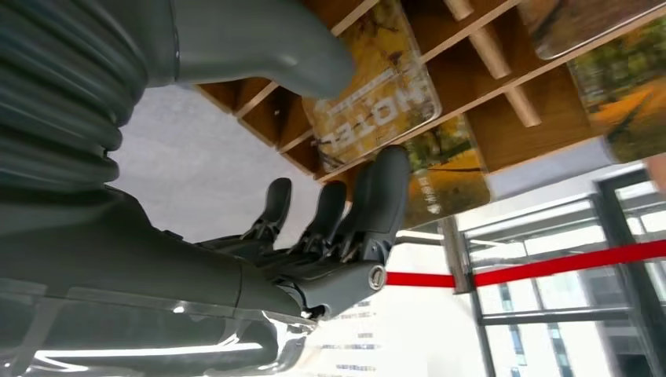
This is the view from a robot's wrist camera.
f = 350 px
- Tell me the distance between the camera and point 434,18. (in inches)
- Roughly 5 inches.
- Need depth of point 633,32 from the camera. (in inches)
- Roughly 4 inches.
